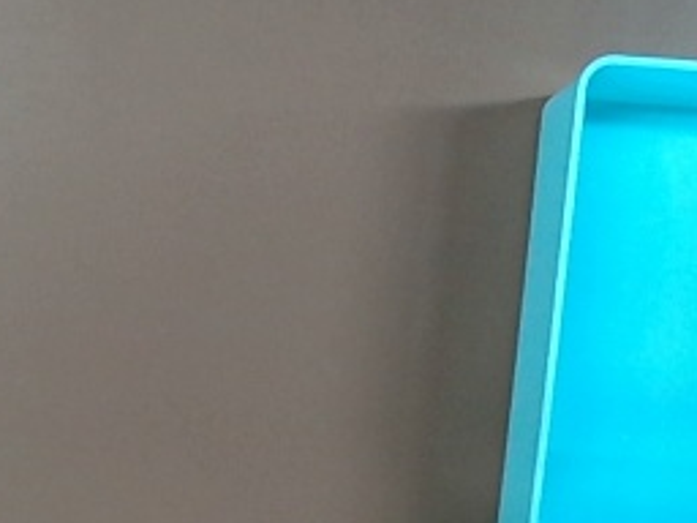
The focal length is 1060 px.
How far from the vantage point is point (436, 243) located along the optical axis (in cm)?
57.5

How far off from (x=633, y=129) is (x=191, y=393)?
0.276 meters

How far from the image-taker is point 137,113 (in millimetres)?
556

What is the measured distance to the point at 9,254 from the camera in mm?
557

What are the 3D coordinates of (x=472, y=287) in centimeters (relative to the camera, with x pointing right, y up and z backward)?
(6.6, -1.5, -57.9)

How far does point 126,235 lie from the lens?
22.09 inches

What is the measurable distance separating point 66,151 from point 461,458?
27.3 centimetres

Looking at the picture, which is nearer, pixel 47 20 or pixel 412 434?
pixel 47 20

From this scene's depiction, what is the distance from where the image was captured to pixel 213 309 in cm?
56.9

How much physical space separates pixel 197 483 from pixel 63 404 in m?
0.086

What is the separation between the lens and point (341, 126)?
1.853 feet

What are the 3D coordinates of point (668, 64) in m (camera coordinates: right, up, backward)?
(0.136, 0.084, -0.467)

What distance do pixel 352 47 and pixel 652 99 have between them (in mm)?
156

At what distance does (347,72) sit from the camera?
562 mm

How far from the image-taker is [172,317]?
22.33 inches

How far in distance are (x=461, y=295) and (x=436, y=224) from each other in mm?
41

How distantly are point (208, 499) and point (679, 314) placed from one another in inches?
11.00

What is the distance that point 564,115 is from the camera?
51.0 cm

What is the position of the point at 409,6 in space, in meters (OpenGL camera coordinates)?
(0.031, 0.132, -0.561)
